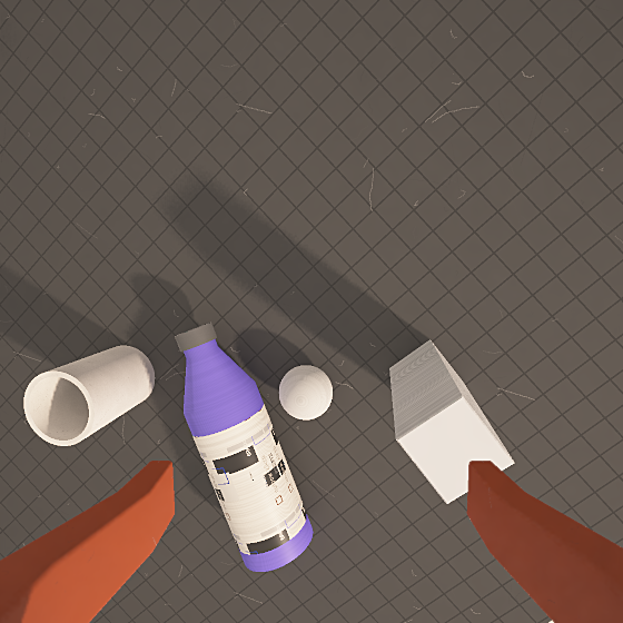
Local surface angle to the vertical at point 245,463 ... 66°
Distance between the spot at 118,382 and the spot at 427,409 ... 23.7 cm
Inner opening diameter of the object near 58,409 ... 4.7 cm
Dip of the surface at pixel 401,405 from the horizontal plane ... 90°
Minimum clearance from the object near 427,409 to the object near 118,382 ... 20.6 cm
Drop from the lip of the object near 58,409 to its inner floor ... 8.2 cm
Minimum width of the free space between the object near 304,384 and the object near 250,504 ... 1.4 cm
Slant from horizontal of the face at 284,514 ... 50°
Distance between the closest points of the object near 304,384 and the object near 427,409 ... 4.6 cm
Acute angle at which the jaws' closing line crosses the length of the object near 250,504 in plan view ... 70°
